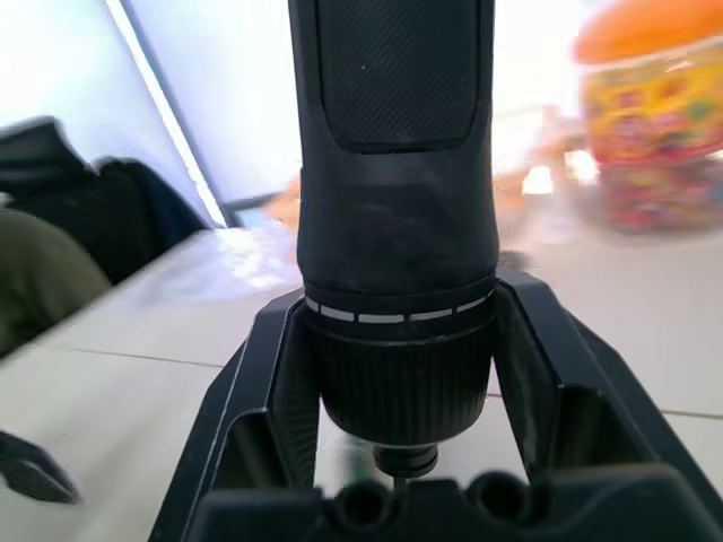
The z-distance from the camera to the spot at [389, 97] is 2.6 inches.
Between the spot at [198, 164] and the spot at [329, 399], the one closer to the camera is the spot at [329, 399].
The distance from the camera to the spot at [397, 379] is 3.0 inches.
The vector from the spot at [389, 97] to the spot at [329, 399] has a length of 2.1 inches.
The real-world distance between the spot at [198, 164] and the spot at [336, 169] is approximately 42.3 inches.
